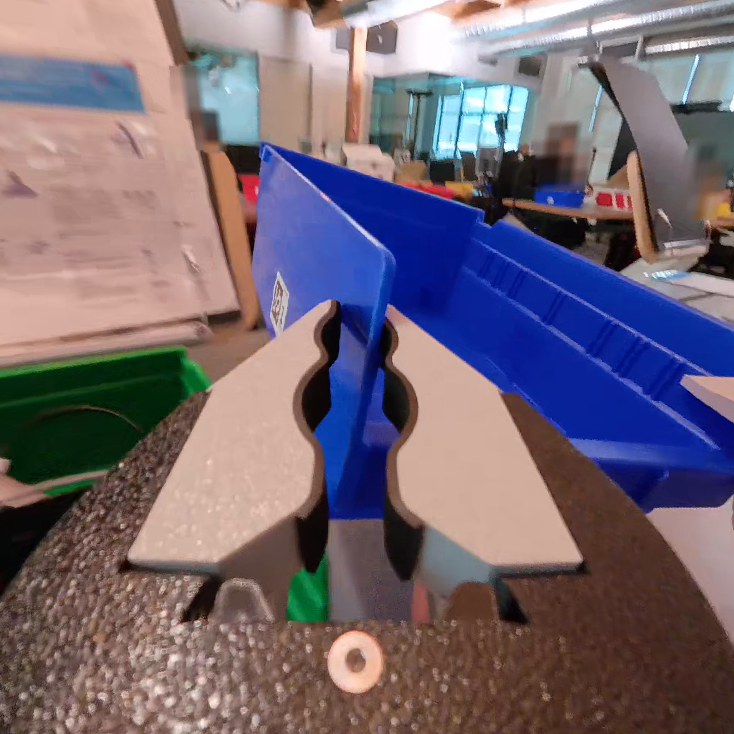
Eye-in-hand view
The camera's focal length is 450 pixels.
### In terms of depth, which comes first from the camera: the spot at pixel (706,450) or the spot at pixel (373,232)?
spot at pixel (706,450)

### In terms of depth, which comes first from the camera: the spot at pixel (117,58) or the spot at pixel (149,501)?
spot at pixel (149,501)

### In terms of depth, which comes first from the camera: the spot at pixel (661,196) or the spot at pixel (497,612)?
spot at pixel (497,612)

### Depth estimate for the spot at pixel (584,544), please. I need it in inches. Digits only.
2.7

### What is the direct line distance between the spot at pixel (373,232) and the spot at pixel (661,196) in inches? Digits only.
34.8

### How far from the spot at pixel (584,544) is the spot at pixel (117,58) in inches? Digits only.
23.1

